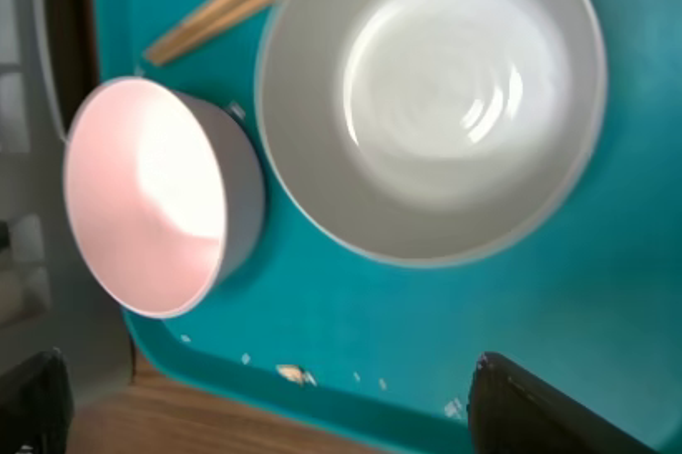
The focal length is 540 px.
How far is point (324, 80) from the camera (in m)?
0.231
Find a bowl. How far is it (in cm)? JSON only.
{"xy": [432, 68], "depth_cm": 21.8}
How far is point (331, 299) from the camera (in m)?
0.266
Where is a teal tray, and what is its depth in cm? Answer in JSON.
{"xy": [616, 302], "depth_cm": 19.4}
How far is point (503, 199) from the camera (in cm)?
19.7
